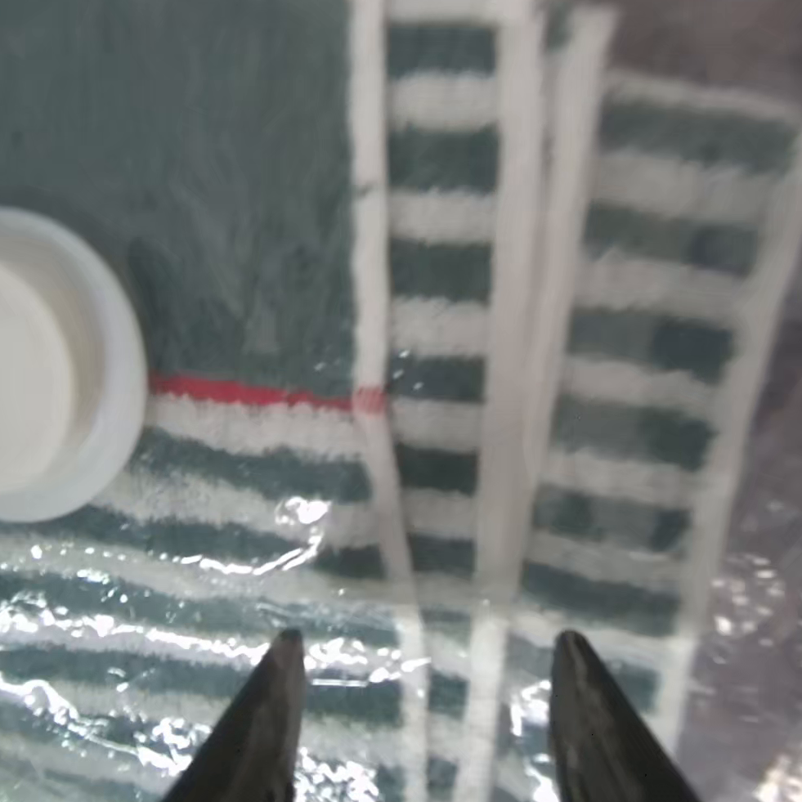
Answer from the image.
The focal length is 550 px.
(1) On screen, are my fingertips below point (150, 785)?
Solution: no
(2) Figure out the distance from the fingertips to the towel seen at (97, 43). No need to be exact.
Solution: around 4 in
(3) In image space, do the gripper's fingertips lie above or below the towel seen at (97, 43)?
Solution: below
